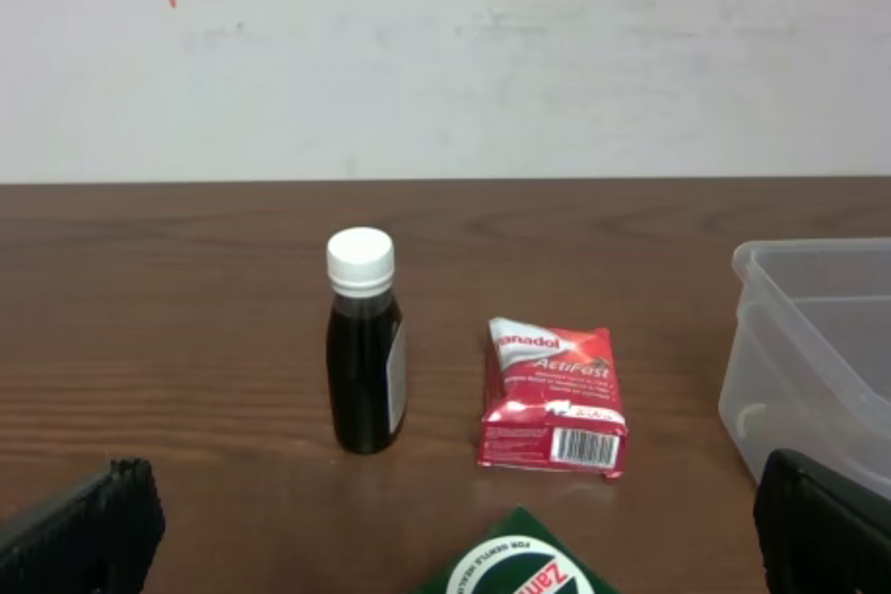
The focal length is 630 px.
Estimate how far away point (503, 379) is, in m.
0.32
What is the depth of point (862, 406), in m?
0.22
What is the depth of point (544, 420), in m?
0.30
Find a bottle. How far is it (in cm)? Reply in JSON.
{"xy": [367, 321], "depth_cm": 28.3}
